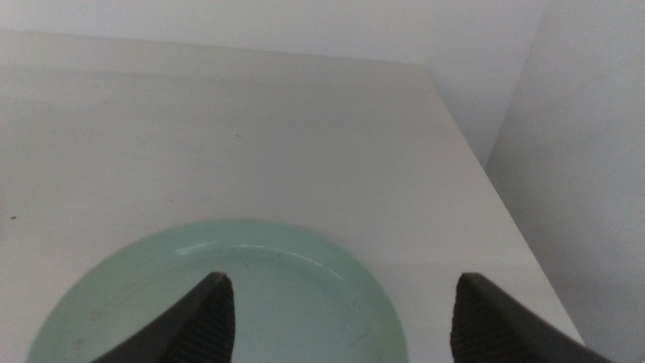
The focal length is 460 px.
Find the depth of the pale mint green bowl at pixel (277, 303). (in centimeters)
26.9 cm
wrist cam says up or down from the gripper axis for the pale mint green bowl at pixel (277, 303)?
down
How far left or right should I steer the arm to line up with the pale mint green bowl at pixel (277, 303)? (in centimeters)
left by 3.4 cm
